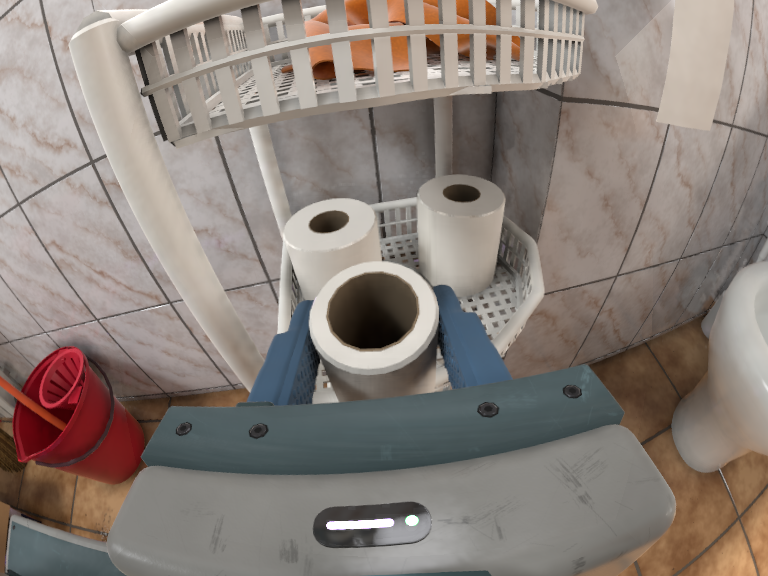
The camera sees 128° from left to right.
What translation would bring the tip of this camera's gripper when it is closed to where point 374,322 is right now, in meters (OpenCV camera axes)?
(-0.001, 0.006, 0.009)

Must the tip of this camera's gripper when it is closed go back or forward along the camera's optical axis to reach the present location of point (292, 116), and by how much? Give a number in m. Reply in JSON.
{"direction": "back", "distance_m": 0.041}

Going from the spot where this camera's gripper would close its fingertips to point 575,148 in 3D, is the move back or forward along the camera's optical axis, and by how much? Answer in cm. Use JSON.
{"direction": "forward", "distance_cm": 16.4}

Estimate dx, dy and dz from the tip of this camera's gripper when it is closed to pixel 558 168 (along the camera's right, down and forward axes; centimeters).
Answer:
(20.5, -14.9, 18.0)

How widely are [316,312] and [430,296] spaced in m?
0.046

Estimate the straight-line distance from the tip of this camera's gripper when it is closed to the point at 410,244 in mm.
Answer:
337

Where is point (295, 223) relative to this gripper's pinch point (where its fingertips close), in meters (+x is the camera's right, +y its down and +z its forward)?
(-0.089, -0.078, 0.182)

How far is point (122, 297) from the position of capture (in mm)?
526

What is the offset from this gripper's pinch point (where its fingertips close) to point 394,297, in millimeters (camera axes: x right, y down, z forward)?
(9, -7, -7)

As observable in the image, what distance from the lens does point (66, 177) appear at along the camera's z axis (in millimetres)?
349

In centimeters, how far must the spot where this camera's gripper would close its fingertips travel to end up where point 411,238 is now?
34.8

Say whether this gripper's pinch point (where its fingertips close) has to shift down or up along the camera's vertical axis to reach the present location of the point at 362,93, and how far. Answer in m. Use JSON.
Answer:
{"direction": "up", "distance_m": 0.086}

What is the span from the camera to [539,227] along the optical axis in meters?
0.404

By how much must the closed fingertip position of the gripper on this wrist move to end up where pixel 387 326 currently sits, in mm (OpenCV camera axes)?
(6, 9, 11)

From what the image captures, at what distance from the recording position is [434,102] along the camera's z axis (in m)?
0.382

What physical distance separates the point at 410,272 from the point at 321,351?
0.052m

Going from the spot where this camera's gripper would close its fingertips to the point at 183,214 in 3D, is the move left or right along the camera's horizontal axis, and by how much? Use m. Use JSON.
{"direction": "left", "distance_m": 0.089}

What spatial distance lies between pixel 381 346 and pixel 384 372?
0.073 meters

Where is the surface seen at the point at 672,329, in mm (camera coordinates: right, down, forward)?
(854, 123, 756)

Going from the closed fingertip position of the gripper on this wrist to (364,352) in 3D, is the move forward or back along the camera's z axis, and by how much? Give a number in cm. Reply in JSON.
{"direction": "back", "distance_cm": 4.4}
